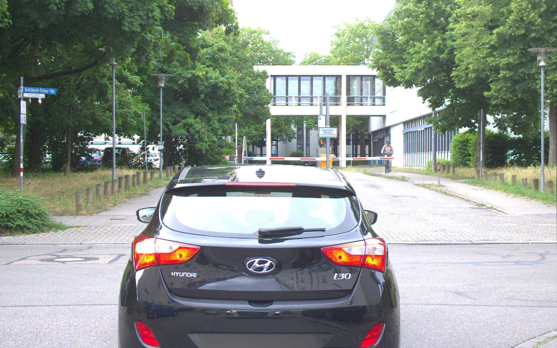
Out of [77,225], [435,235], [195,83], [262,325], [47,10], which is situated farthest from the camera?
[195,83]

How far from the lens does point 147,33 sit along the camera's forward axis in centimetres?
2490

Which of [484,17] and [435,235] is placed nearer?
[435,235]

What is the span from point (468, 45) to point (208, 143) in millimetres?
15912

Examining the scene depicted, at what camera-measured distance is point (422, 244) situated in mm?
17886

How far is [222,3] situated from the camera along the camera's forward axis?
98.6ft

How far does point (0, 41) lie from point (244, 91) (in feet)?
82.1

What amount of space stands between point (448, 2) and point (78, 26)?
69.8 ft

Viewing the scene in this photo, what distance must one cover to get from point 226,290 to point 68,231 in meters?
14.5

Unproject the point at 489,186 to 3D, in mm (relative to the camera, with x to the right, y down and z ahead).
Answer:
(7525, 552, 35066)

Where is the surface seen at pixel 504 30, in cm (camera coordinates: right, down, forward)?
(998, -613, 4365)

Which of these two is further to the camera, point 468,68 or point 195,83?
point 195,83

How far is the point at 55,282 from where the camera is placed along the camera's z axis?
12.0 metres

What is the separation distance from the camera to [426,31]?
1721 inches

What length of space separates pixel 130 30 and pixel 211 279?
20079 mm

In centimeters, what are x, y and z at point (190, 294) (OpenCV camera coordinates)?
(-50, 71, 570)

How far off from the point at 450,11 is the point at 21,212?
2778cm

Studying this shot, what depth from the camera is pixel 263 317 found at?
568 cm

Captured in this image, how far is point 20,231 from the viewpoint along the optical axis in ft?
62.8

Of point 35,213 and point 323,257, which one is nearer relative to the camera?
point 323,257

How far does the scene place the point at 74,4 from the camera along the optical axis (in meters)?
23.4

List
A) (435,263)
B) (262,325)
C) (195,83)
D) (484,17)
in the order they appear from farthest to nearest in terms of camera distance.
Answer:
(195,83)
(484,17)
(435,263)
(262,325)

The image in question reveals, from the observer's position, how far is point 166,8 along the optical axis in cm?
2707
